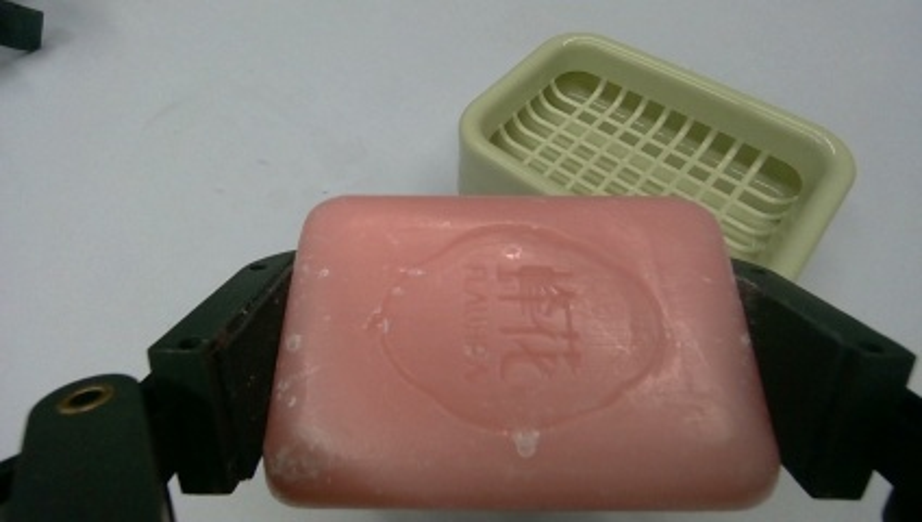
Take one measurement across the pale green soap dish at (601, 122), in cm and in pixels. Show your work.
Physical span: about 12.6 cm
Edge pixels: (475, 100), (841, 195)
Span in the image = sqrt((841 - 475)^2 + (195 - 100)^2) = 378 px
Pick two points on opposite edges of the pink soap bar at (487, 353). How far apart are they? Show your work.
Physical span: about 7.2 cm
Edge pixels: (279, 353), (751, 353)
Span in the image = 751 - 279 = 472 px
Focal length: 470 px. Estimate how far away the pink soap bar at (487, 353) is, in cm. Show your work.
Depth = focal length * physical span / span in the image = 470 * 7.2 / 472 = 7.2 cm
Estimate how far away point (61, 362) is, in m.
0.167
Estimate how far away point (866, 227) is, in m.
0.179
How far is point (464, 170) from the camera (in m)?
0.181
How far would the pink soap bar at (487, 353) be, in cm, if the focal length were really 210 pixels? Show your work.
Depth = focal length * physical span / span in the image = 210 * 7.2 / 472 = 3.2 cm
